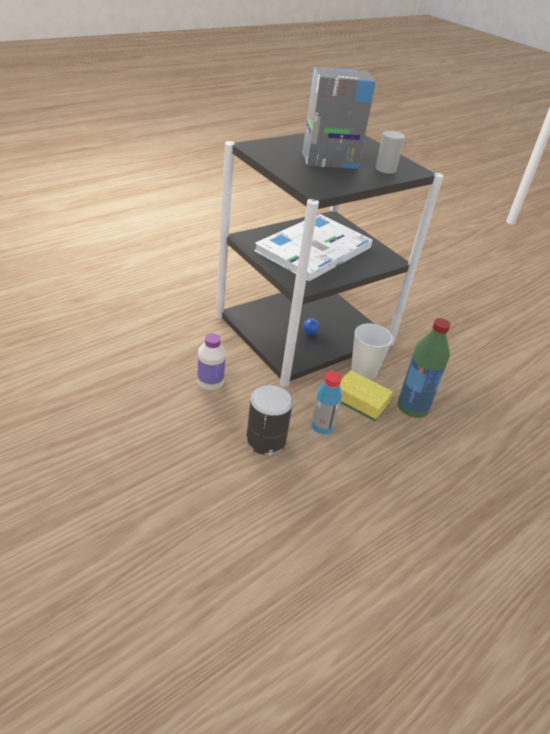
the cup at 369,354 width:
0.07 m
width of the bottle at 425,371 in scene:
0.06 m
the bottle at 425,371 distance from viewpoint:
1.15 m
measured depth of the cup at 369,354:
1.24 m
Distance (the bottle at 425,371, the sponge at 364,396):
0.13 m
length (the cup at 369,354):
0.11 m
